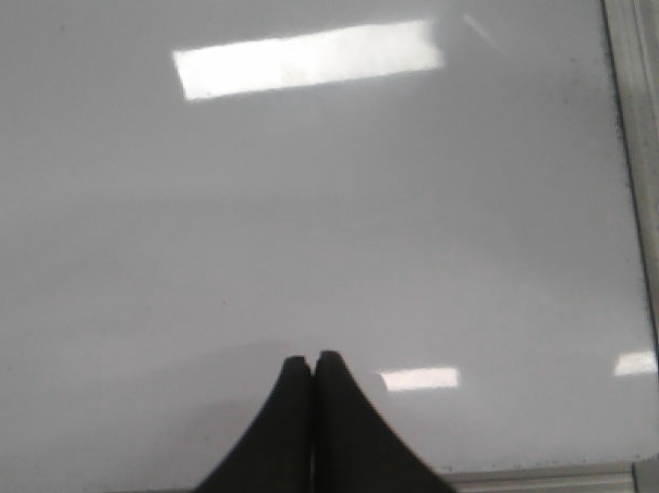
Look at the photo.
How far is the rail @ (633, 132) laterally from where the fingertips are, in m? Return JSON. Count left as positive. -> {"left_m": -0.111}
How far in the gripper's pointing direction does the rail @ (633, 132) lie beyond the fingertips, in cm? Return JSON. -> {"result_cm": 8.9}
